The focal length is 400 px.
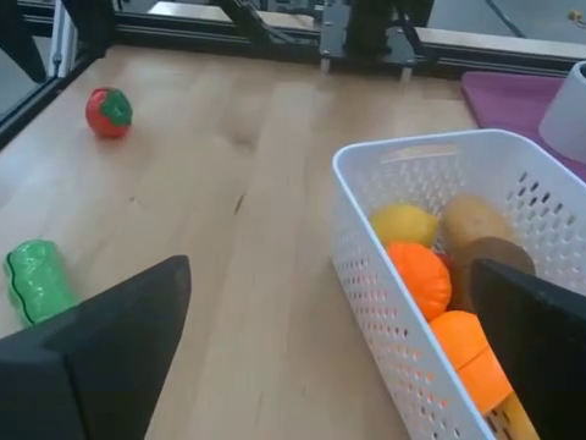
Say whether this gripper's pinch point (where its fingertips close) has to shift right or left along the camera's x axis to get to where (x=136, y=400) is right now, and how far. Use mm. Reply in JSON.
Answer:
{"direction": "left", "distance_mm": 41}

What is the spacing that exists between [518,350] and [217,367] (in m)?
0.183

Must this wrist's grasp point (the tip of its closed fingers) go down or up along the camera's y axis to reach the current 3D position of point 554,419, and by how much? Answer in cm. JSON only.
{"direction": "down", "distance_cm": 2.1}

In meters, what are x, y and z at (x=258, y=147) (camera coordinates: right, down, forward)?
(-0.034, -0.071, 0.390)

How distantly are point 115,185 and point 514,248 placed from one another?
30.6cm

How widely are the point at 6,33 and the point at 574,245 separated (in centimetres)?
41.2

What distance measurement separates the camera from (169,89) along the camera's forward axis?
0.456 m

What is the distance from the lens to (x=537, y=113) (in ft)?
1.530

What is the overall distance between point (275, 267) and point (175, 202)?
10.4 centimetres

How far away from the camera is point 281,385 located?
229 millimetres

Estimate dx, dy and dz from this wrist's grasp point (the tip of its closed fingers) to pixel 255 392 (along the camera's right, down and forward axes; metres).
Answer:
(-0.030, 0.080, 0.115)

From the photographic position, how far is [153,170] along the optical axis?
1.162 feet

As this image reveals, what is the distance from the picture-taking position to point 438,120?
0.453 metres

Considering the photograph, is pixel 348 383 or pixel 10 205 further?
pixel 10 205

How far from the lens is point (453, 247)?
26.8cm

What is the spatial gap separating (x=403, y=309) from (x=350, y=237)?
0.066m

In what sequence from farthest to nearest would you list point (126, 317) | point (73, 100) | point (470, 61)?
point (470, 61)
point (73, 100)
point (126, 317)

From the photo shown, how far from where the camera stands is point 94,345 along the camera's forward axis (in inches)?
2.61

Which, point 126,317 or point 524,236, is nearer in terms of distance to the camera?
point 126,317

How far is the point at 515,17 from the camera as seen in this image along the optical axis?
310.0 centimetres

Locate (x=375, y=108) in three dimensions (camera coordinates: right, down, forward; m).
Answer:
(0.096, -0.130, 0.462)

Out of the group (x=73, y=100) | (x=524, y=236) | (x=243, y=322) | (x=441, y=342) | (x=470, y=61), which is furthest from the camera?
(x=470, y=61)

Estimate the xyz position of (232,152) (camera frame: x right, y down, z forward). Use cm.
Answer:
(-5.8, -6.5, 38.2)

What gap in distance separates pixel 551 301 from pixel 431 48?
0.559 meters

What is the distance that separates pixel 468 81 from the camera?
1.654ft

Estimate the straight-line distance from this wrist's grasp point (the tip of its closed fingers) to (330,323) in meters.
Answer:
0.160

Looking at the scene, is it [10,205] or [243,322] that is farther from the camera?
[10,205]
